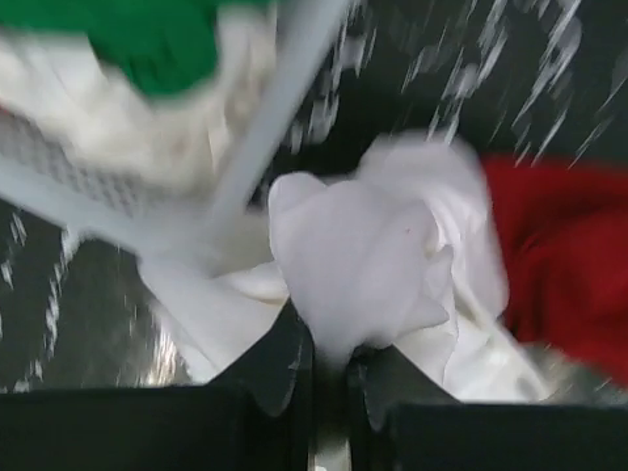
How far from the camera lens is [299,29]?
0.25m

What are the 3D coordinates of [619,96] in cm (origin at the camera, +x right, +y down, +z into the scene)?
(22.8, -10.4, 36.7)

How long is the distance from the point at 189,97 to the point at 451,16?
20.1 centimetres

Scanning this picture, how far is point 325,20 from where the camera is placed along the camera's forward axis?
0.831 ft

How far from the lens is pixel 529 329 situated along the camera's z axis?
0.37 meters

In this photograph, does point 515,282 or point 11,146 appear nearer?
point 11,146

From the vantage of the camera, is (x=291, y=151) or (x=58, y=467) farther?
(x=291, y=151)

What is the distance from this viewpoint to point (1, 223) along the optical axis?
370 mm

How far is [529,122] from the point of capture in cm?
36.8

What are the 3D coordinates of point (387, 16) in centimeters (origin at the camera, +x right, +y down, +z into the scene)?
(5.3, -15.7, 36.4)

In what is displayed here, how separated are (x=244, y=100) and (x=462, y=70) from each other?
165mm

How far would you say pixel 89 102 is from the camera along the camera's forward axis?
277 mm

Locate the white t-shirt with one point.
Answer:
[372, 249]

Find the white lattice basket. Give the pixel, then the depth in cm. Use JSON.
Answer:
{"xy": [300, 66], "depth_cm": 25.5}

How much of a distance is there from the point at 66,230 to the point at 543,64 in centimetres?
36.5

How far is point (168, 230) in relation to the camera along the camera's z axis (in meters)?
0.27

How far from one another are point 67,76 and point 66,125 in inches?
1.02

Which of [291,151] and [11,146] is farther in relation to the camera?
[291,151]

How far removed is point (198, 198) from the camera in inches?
11.67
